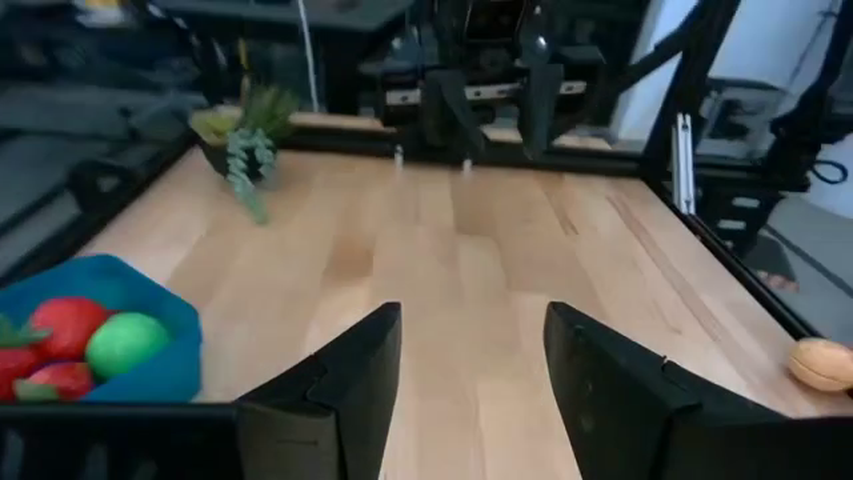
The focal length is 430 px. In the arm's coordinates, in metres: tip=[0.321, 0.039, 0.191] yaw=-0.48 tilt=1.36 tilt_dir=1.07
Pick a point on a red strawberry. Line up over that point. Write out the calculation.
Red strawberry: at (69, 315)
Where the gripper would land: below the image
Gap right in the image ≈ -0.240 m
Gap up in the image ≈ 0.133 m
Image right, in the arm's axes = (cos(yaw), sin(yaw)) = (cos(-0.48), sin(-0.48)) = (0.887, -0.462)
Image up, in the arm's axes = (-sin(yaw), cos(yaw)) = (0.462, 0.887)
Move = gap right × image right + gap up × image up = -0.240 × (0.887, -0.462) + 0.133 × (0.462, 0.887) = (-0.151, 0.229) m
New position = tip + move = (0.321, 0.039) + (-0.151, 0.229) = (0.170, 0.268) m
Length of the move = √((-0.151)² + 0.229²) = 0.274 m
Lined up to begin with (within 0.02 m)? 0.274 ≥ 0.02, so no
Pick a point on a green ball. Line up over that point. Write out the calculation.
Green ball: at (131, 338)
Where the gripper would land: below the image
Gap right in the image ≈ -0.197 m
Gap up in the image ≈ 0.125 m
Image right, in the arm's axes = (cos(yaw), sin(yaw)) = (cos(-0.48), sin(-0.48)) = (0.887, -0.462)
Image up, in the arm's axes = (-sin(yaw), cos(yaw)) = (0.462, 0.887)
Move = gap right × image right + gap up × image up = -0.197 × (0.887, -0.462) + 0.125 × (0.462, 0.887) = (-0.117, 0.202) m
New position = tip + move = (0.321, 0.039) + (-0.117, 0.202) = (0.204, 0.241) m
Length of the move = √((-0.117)² + 0.202²) = 0.233 m
Lined up to begin with (within 0.02 m)? 0.233 ≥ 0.02, so no
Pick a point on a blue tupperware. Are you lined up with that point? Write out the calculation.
Blue tupperware: at (96, 278)
Where the gripper would land: below the image
Gap right in the image ≈ -0.248 m
Gap up in the image ≈ 0.174 m
Image right, in the arm's axes = (cos(yaw), sin(yaw)) = (cos(-0.48), sin(-0.48)) = (0.887, -0.462)
Image up, in the arm's axes = (-sin(yaw), cos(yaw)) = (0.462, 0.887)
Move = gap right × image right + gap up × image up = -0.248 × (0.887, -0.462) + 0.174 × (0.462, 0.887) = (-0.140, 0.269) m
New position = tip + move = (0.321, 0.039) + (-0.140, 0.269) = (0.181, 0.308) m
Length of the move = √((-0.140)² + 0.269²) = 0.303 m
Lined up (within 0.02 m)? 0.303 ≥ 0.02, so no
